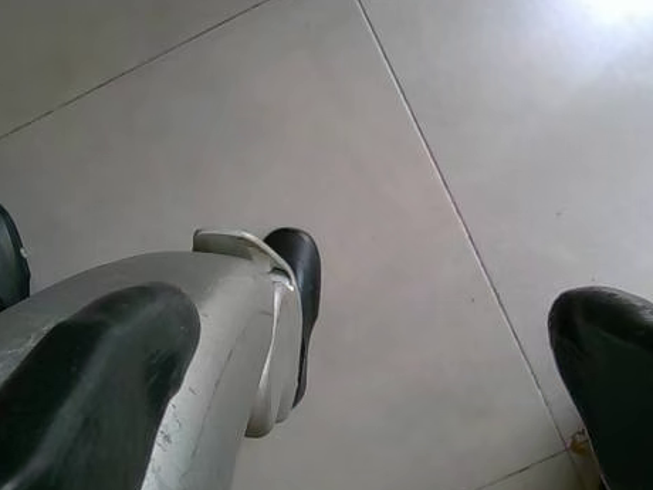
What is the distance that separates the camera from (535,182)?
62.8 cm

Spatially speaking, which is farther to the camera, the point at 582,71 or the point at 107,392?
the point at 582,71

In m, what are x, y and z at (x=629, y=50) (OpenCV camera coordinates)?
(0.325, -0.209, 0.617)

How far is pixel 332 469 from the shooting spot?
0.654 m

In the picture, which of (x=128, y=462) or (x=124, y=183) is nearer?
(x=128, y=462)

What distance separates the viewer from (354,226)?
2.077 feet

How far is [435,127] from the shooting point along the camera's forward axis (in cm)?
62.5

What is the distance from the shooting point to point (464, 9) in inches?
24.25

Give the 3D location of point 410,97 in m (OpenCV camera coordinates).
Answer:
(0.091, -0.159, 0.623)

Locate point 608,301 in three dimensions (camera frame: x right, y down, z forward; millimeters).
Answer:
(44, 9, 90)

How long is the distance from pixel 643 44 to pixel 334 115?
34.0cm

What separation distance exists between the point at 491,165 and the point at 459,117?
0.208ft

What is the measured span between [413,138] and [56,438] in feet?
1.956

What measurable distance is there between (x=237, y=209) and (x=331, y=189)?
0.344ft

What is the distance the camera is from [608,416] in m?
0.087

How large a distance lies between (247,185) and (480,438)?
15.24 inches

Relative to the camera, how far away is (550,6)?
61.4 centimetres

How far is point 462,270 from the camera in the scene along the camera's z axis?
0.636 m

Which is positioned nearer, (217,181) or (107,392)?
(107,392)

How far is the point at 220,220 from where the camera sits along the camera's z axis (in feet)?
2.078

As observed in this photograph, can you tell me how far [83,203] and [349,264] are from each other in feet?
0.992
